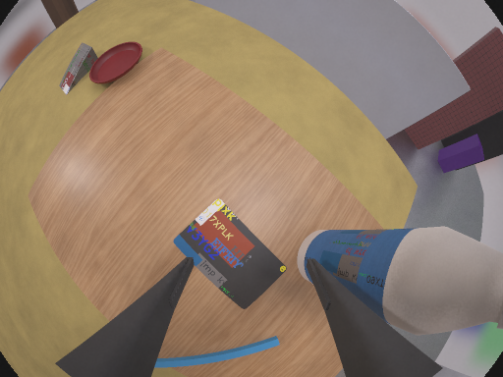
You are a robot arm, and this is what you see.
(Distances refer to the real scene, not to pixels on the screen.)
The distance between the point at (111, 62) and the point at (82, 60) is 5.1 cm.
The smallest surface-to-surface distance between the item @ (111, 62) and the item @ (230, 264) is 18.3 cm.
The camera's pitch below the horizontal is 76°.
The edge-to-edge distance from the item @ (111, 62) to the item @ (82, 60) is 1.1 cm.
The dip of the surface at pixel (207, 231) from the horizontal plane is 0°.
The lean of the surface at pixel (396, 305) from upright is 0°.
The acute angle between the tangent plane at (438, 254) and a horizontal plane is 68°.
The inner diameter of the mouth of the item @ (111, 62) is 7.3 cm.
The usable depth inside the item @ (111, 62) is 0.9 cm.
